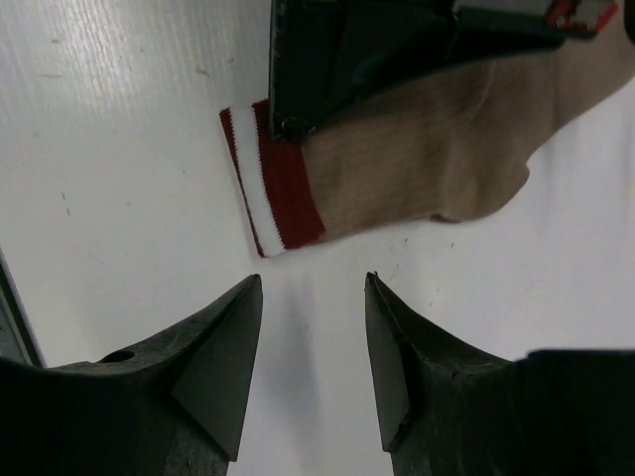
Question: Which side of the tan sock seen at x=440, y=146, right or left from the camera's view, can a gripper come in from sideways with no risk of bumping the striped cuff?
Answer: right

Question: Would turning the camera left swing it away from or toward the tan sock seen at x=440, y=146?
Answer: away from

